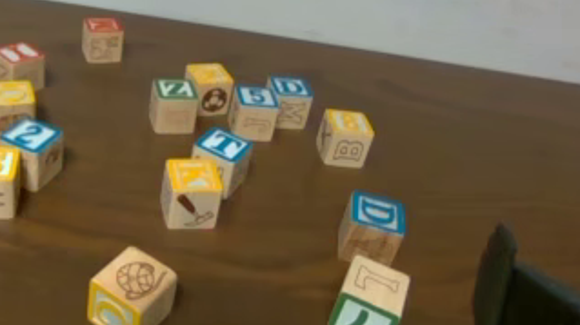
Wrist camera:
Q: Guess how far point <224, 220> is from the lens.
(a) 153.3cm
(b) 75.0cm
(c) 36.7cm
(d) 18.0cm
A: (c) 36.7cm
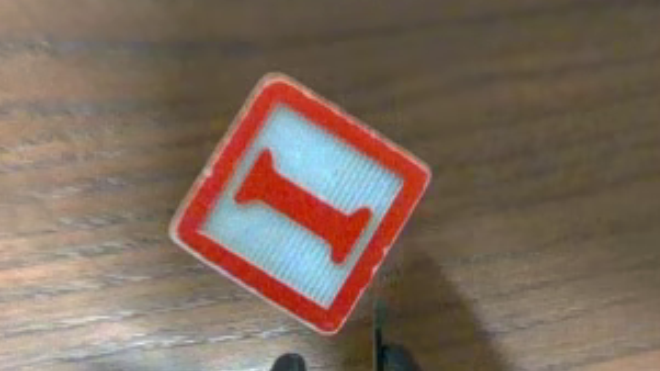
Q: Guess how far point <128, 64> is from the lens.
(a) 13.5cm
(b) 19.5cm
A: (a) 13.5cm
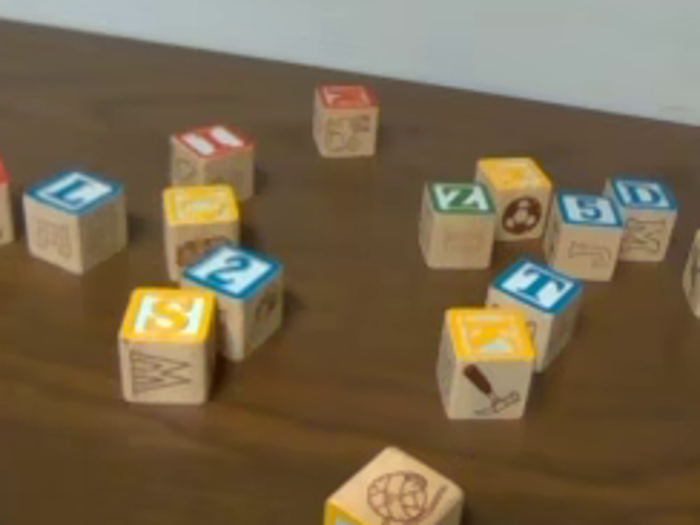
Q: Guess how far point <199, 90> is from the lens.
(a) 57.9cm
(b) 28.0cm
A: (a) 57.9cm
